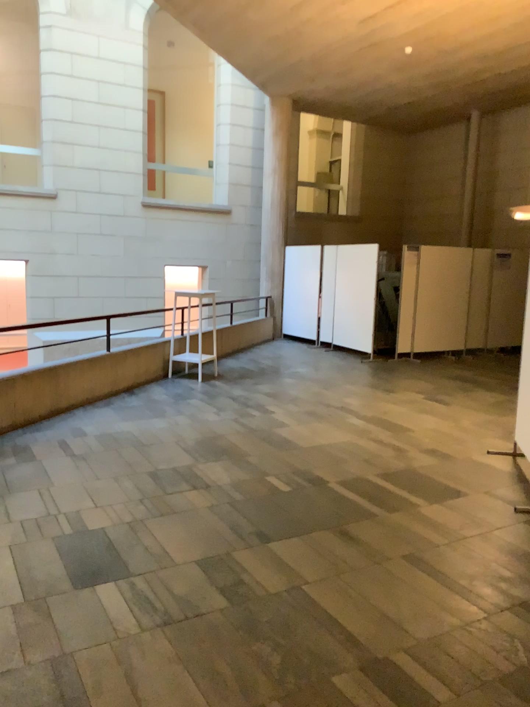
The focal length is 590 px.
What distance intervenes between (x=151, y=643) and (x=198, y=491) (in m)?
1.61

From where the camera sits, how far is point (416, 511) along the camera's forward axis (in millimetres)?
3793

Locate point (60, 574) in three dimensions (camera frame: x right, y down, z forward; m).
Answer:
(-1.00, 1.13, 2.90)

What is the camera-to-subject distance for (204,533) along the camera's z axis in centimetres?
340

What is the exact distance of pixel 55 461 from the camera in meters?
4.42

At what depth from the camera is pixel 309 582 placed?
2.90 m

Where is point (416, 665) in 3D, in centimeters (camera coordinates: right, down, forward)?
(61, 127, 234)

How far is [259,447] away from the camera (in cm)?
497

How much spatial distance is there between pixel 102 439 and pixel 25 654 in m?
2.73

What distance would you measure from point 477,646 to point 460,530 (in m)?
1.12

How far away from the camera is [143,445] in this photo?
4902 millimetres

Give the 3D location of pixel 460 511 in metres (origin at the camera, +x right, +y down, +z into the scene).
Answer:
(1.28, 1.07, 3.81)

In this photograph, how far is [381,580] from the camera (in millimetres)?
2957

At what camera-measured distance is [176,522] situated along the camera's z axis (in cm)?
353

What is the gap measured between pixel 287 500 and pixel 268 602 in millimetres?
1215

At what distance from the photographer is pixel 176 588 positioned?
282 cm
